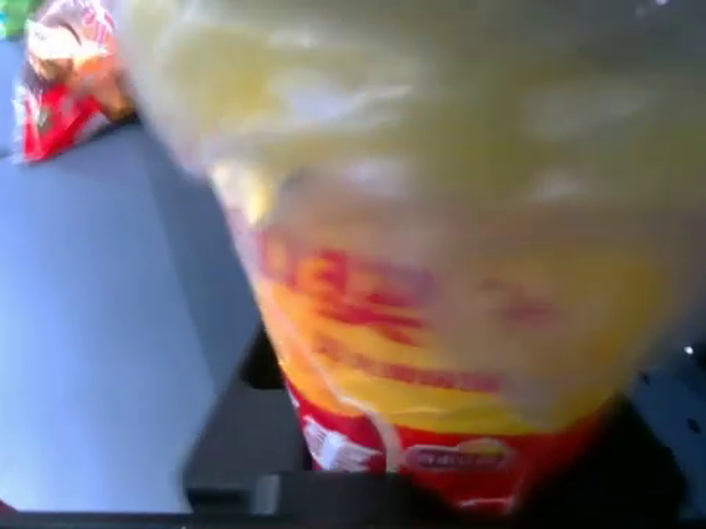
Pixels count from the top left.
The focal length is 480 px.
**Question:** Say the depth of pixel (52, 110).
**Answer:** ~36.4 cm

**Question:** Tell me if pixel (196, 416) is nearer to the camera than 46 cm. (Y/N)
**Answer:** Y

**Question:** Tell me the distance between the camera and pixel (46, 110).
**Answer:** ~36.3 cm

**Question:** I'd like to know the distance between pixel (52, 110) and pixel (196, 416).
**Answer:** ~28.1 cm

**Question:** which one is more distant pixel (115, 481) or pixel (8, 72)
**Answer:** pixel (8, 72)

**Question:** Is pixel (68, 59) more remote from the camera than pixel (140, 479)? (Y/N)
**Answer:** Y

